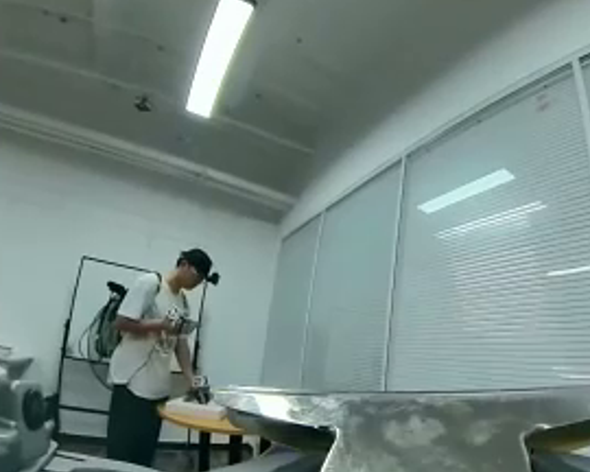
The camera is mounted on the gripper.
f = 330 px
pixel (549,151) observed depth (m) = 1.01
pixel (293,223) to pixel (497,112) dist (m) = 2.57
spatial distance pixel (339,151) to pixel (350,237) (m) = 1.05
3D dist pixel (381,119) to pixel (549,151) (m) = 1.63
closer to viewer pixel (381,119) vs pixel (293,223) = pixel (381,119)
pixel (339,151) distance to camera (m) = 3.09
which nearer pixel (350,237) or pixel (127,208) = pixel (350,237)
